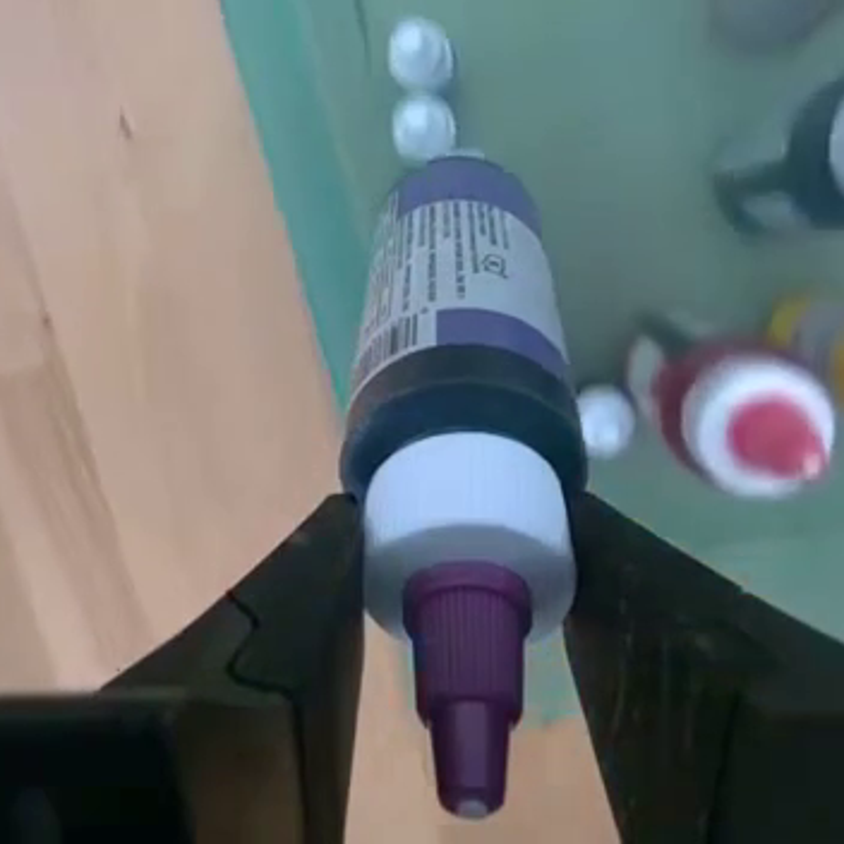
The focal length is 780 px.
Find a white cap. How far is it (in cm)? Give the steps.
Position in the image: (423, 113)
Edge pixels: (394, 128), (454, 128)
Apparent size = 454 - 394 = 60 px
Physical size ≈ 1.7 cm
Depth = focal length * physical size / apparent size = 780 * 1.7 / 60 = 22.1 cm
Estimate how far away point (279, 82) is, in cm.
25.1
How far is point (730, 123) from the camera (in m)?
0.232
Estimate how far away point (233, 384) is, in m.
0.275
